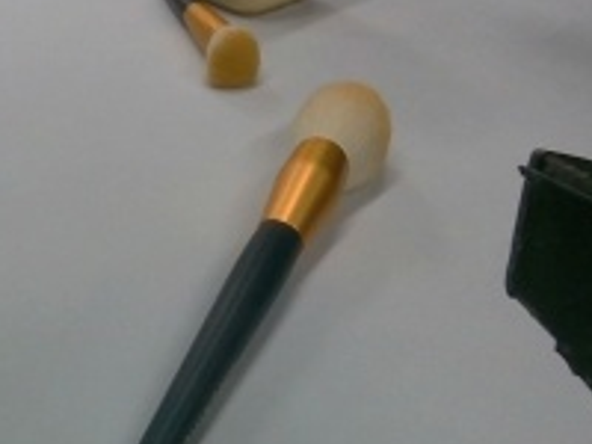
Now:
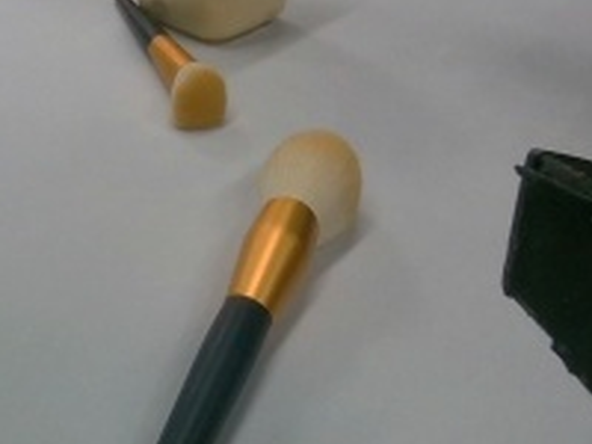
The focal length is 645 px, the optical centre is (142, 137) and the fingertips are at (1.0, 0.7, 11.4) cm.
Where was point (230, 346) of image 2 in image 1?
[263, 264]
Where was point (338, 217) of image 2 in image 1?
[368, 163]
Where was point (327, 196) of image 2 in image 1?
[358, 140]
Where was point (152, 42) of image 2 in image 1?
[187, 10]
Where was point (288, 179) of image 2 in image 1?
[321, 121]
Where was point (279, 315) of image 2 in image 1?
[310, 243]
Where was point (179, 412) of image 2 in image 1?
[201, 340]
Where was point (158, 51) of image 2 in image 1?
[193, 18]
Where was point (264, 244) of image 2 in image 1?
[298, 176]
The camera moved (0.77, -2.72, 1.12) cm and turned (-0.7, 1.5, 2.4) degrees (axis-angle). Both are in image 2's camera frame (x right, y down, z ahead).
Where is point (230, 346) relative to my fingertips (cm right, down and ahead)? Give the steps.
Same point in image 1: (263, 264)
Lens distortion: small
Corrected for the turn = (263, 264) rotated by (0.7, -1.5, -2.4) degrees = (250, 250)
Parallax in y = 250 - 346 = -96 px
Pixels from centre = 250 - 137 = 113 px
Depth = (focal length * move down - pixels from centre * move ahead) / parallax = (645 * (-2.72) - 113 * 1.12) / (-96) = (-1754.4 - 126.56) / (-96) = -1880.96 / (-96) = 19.6 cm
Right of the camera = (x - centre x) * depth / focal length = (230 - 142) * 19.6 / 645 = 2.7 cm
Down from the camera = (y - centre y) * depth / focal length = (346 - 137) * 19.6 / 645 = 6.4 cm
Offset = (right, down, depth) - fingertips = (2.7, 6.4, 19.6) - (1.0, 0.7, 11.4) = (1.7, 5.7, 8.2) cm
If I closed now, would that point be between the fingertips? no
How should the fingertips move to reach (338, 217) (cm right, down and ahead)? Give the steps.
Same point in image 1: (368, 163)
Lens distortion: small
Corrected for the turn = (368, 163) rotated by (0.7, -1.5, -2.4) degrees = (350, 146)
Parallax in y = 146 - 217 = -71 px
Pixels from centre = 146 - 137 = 9 px
Depth = (focal length * move down - pixels from centre * move ahead) / parallax = (645 * (-2.72) - 9 * 1.12) / (-71) = (-1754.4 - 10.08) / (-71) = -1764.48 / (-71) = 24.9 cm
Right of the camera = (x - centre x) * depth / focal length = (338 - 142) * 24.9 / 645 = 7.6 cm
Down from the camera = (y - centre y) * depth / focal length = (217 - 137) * 24.9 / 645 = 3.1 cm
Offset = (right, down, depth) - fingertips = (7.6, 3.1, 24.9) - (1.0, 0.7, 11.4) = (6.6, 2.4, 13.5) cm
If I closed now, would that point be between the fingertips? no
